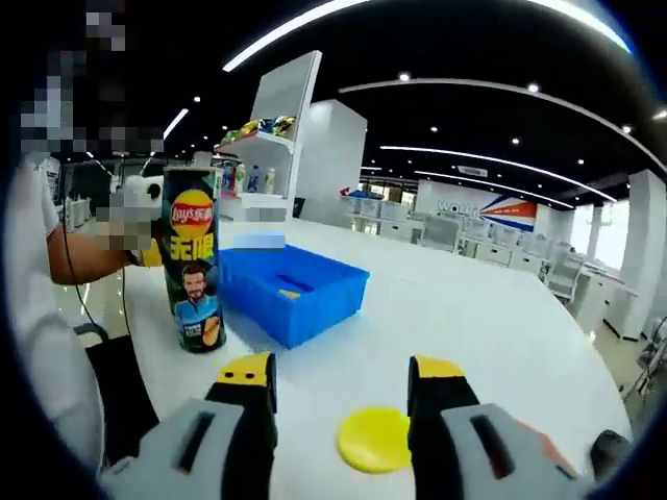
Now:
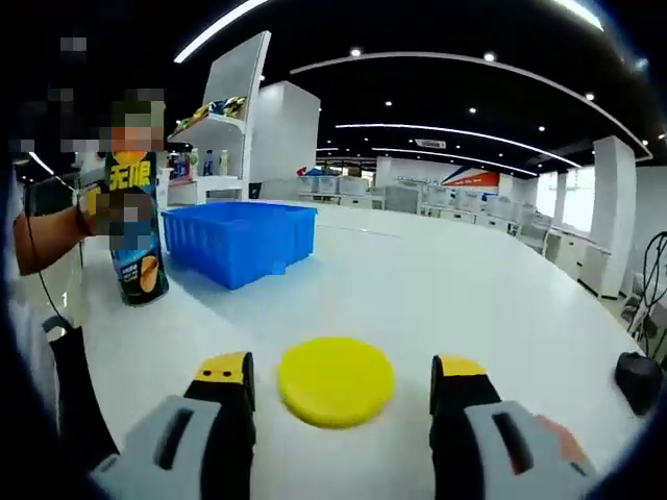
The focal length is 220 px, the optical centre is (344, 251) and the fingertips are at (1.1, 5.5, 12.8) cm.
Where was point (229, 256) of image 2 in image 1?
[291, 324]
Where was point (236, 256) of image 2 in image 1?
[295, 321]
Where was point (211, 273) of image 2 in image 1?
[268, 328]
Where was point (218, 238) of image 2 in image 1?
[281, 308]
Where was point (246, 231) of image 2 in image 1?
[306, 300]
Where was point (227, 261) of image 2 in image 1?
[288, 328]
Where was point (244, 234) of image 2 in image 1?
[304, 303]
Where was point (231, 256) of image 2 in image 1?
[293, 324]
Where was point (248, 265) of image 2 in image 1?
[304, 326]
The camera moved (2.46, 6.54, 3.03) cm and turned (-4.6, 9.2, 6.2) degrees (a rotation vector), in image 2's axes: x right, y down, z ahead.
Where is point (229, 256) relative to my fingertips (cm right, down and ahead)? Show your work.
In image 1: (291, 324)
Lens distortion: too large to triangulate
Estimated depth ≈ 19.8 cm
Right of the camera ≈ -11.5 cm
Down from the camera ≈ 0.6 cm
From the fingertips = (right, down, depth) - fingertips = (-11.5, 0.6, 19.8) - (1.1, 5.5, 12.8) = (-12.6, -4.9, 7.0) cm
Would closing now pinch that exact spot? no
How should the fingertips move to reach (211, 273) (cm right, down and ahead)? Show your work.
In image 1: (268, 328)
Lens distortion: too large to triangulate
Estimated depth ≈ 22.3 cm
Right of the camera ≈ -15.8 cm
Down from the camera ≈ 2.6 cm
From the fingertips = (right, down, depth) - fingertips = (-15.8, 2.6, 22.3) - (1.1, 5.5, 12.8) = (-16.9, -2.9, 9.5) cm
Would closing now pinch that exact spot? no
